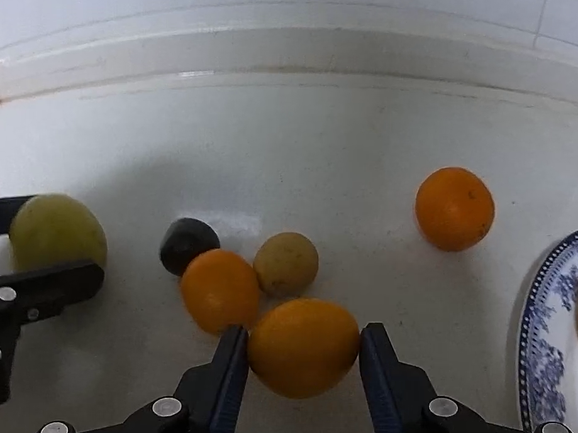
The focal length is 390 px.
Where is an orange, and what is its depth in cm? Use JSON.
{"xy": [453, 207], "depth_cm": 16.6}
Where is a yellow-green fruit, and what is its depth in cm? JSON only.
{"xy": [51, 230], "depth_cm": 13.8}
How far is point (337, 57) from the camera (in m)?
0.31
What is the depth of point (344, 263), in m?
0.18
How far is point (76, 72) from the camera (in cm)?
31.4
